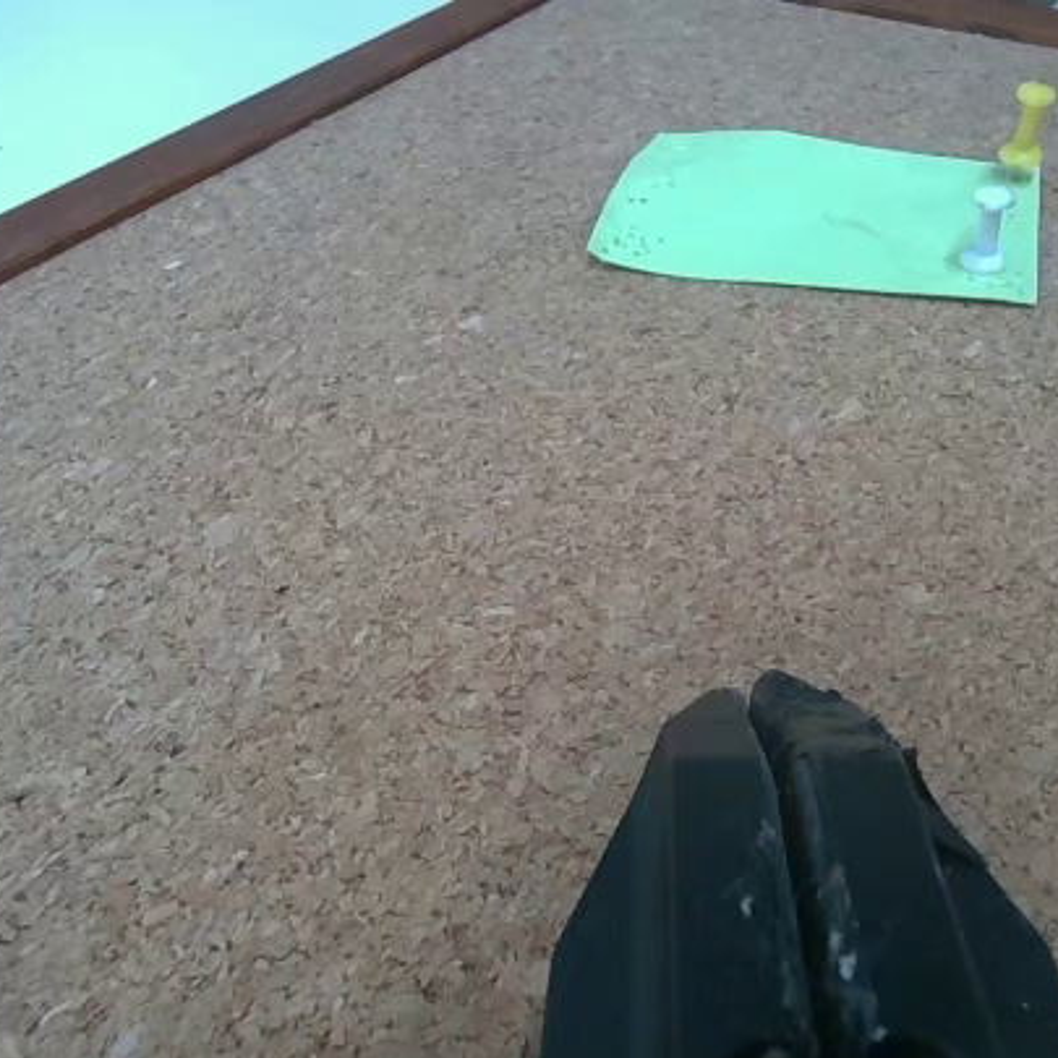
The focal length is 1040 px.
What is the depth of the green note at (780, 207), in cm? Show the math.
Real size ~ 7.5 cm
Opposite edges: (613, 194), (1037, 228)
Size in pixels = sqrt((1037 - 613)**2 + (228 - 194)**2) = 425 px
Distance = focal length * real size / size in pixels = 1040 * 7.5 / 425 = 18.4 cm
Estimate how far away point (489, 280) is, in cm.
17.0
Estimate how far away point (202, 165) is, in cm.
19.6
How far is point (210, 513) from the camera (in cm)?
13.5
